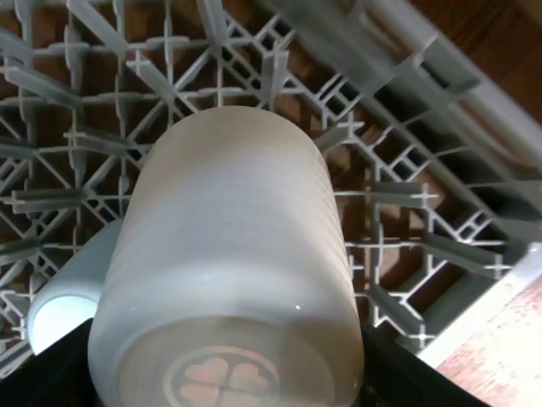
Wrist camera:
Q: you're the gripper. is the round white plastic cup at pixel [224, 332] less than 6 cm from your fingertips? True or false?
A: true
